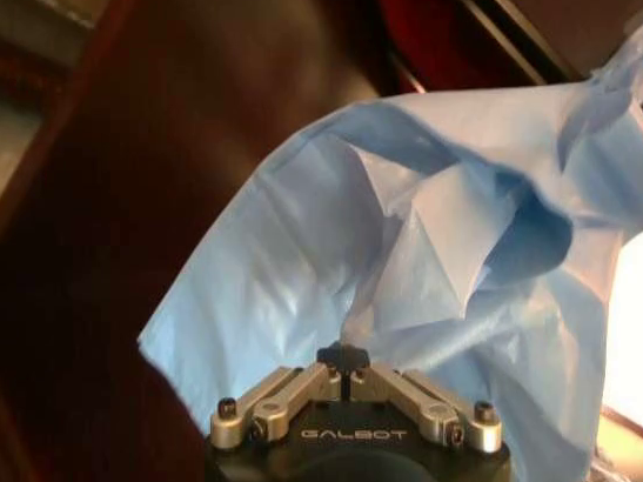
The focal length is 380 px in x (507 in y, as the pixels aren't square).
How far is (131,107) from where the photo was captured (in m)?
0.44

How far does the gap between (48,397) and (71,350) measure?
45mm

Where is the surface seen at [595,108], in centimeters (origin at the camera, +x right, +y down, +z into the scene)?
(18.0, -6.5, 24.8)

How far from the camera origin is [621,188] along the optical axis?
0.24m

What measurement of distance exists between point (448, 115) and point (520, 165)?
48 millimetres

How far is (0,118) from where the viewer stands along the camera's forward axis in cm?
80.0

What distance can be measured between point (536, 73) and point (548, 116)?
0.363 feet

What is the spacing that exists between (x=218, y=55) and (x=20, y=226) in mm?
281

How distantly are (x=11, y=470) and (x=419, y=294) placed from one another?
47.7cm

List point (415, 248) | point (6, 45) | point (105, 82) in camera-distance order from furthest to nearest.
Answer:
point (6, 45)
point (105, 82)
point (415, 248)

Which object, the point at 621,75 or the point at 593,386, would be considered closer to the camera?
the point at 593,386

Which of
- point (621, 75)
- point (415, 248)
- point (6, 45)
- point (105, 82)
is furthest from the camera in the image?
point (6, 45)

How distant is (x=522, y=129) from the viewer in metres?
0.24

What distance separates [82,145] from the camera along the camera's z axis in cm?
44.2

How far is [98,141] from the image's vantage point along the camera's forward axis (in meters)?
0.44

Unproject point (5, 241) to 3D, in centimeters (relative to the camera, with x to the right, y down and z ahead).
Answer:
(-37.9, 0.0, 45.7)

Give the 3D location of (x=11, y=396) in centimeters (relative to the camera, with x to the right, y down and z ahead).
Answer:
(-36.1, 13.6, 44.6)

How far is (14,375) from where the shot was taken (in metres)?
0.46

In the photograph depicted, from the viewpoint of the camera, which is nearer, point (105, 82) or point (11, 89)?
point (105, 82)

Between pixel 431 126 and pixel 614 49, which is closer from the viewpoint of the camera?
pixel 431 126

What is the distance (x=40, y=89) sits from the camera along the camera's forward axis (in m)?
0.79

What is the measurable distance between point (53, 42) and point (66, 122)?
17.91 inches

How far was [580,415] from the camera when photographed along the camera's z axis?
221mm
